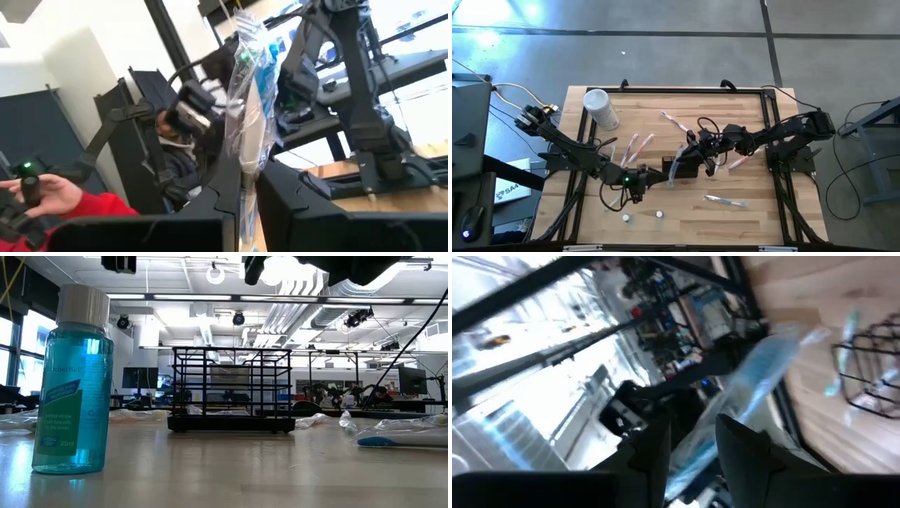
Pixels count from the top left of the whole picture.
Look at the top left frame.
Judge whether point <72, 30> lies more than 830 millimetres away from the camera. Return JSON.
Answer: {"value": true}
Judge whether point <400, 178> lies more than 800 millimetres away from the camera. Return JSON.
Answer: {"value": false}
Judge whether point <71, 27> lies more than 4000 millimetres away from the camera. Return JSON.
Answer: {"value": false}
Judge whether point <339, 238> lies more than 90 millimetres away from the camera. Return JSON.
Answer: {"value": false}
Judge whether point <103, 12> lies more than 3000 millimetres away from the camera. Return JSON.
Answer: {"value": false}
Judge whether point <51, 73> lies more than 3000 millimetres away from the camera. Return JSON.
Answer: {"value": false}
